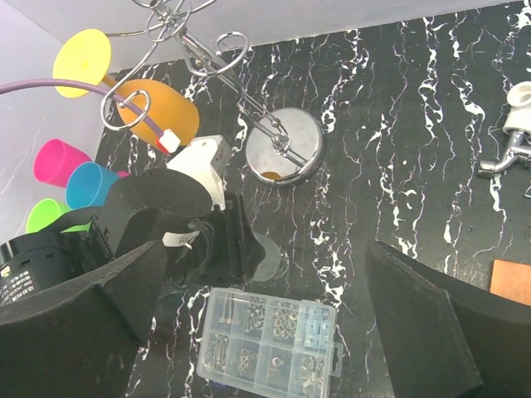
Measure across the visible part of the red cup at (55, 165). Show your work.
Real span ≈ 8.4 cm
Endpoints: (40, 181), (72, 147)
Apparent span = √((72 − 40)² + (181 − 147)²) = 47 px
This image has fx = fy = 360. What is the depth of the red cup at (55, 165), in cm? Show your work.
Depth = focal length × real span / apparent span = 360 × 8.4 / 47 = 64.3 cm
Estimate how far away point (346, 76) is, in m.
0.623
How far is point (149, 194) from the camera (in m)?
0.246
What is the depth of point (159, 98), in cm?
44.4
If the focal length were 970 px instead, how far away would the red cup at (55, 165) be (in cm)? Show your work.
Depth = focal length × real span / apparent span = 970 × 8.4 / 47 = 173.4 cm
